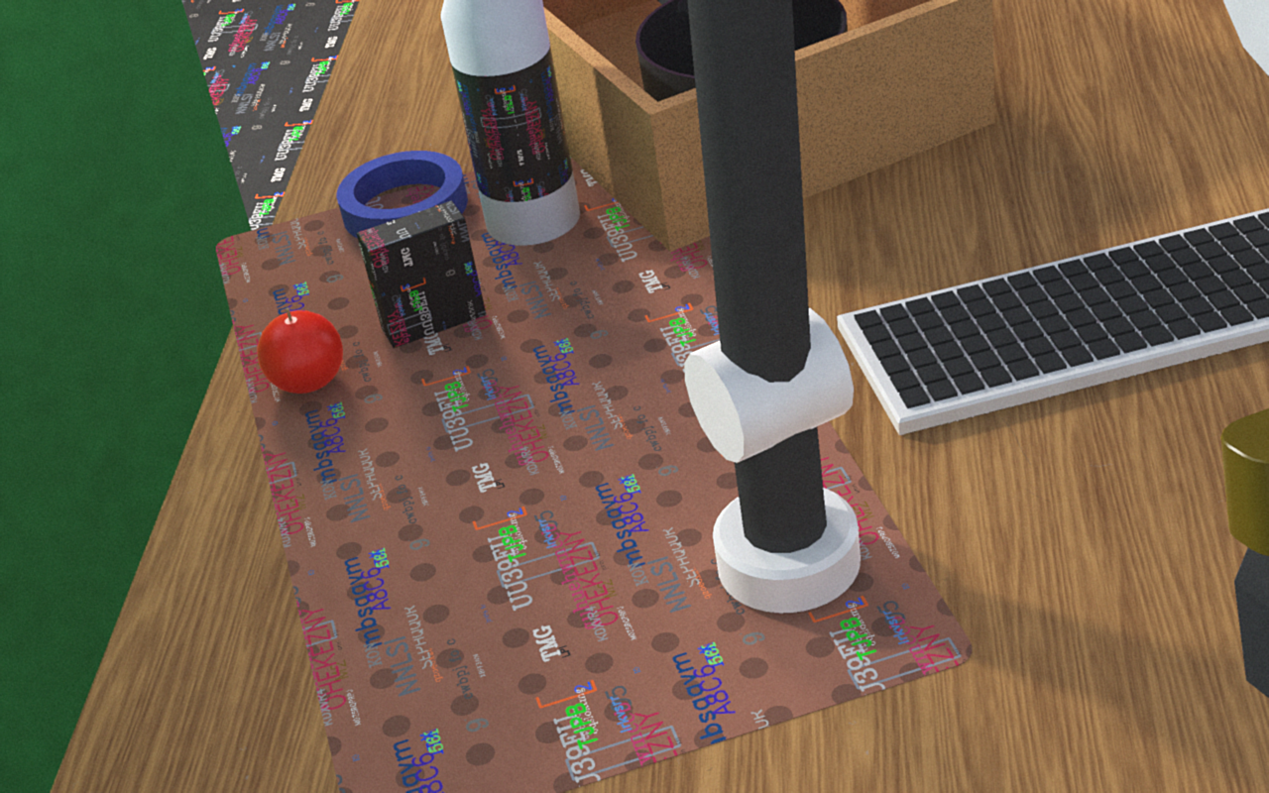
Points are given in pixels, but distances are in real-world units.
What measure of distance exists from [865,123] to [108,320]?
36.77 inches

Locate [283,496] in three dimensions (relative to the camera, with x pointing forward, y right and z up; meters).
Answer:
(1.301, -0.238, -0.067)

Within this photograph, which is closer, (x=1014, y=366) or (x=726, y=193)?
(x=726, y=193)

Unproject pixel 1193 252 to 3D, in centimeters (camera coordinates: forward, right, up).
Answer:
(135.3, 39.3, 10.2)

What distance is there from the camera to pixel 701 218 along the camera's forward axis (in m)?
1.471

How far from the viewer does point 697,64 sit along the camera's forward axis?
94.4 centimetres

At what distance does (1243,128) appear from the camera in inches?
59.20

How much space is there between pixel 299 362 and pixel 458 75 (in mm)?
253

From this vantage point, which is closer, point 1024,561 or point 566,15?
point 1024,561

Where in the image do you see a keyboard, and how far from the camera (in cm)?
(1066, 323), 130.8 cm

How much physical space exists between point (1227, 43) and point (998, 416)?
0.530 metres

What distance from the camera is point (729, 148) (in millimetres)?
960

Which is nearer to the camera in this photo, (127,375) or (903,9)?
(903,9)

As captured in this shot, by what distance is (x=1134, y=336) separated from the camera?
1.287m

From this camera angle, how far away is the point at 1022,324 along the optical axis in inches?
51.72

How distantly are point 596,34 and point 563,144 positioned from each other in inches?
12.66

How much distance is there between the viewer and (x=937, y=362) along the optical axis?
1.296 meters

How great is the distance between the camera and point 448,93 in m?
1.726
